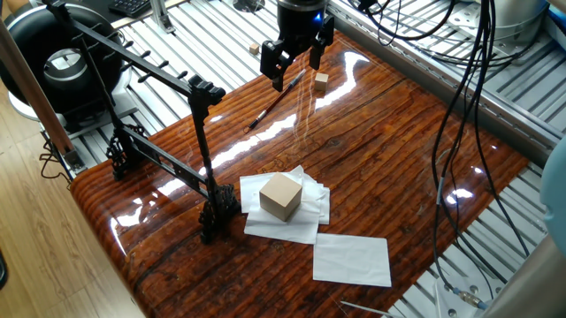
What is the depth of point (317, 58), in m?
0.737
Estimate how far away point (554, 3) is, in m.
0.365
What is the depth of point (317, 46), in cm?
69.8
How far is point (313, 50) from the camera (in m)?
0.735
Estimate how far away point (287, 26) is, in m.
0.626
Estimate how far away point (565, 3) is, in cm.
35.0
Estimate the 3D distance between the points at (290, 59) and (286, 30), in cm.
5.2
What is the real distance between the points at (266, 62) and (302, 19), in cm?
9.0
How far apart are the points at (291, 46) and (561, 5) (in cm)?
38.2
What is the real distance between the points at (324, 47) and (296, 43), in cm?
8.2
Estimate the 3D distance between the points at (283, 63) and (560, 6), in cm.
39.6
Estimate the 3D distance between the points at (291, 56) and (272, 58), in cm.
3.7
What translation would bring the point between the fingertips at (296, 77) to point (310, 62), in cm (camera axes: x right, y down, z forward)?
2.7, -3.1, 1.6
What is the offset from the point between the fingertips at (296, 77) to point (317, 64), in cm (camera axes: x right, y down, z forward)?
3.7, -2.4, 0.5
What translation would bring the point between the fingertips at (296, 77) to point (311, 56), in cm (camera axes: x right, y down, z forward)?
2.8, -3.8, 0.5
